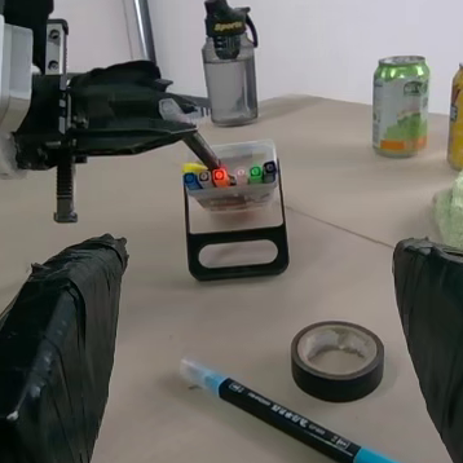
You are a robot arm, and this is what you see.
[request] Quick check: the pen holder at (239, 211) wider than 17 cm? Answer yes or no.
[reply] No
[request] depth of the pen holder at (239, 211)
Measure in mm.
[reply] 404 mm
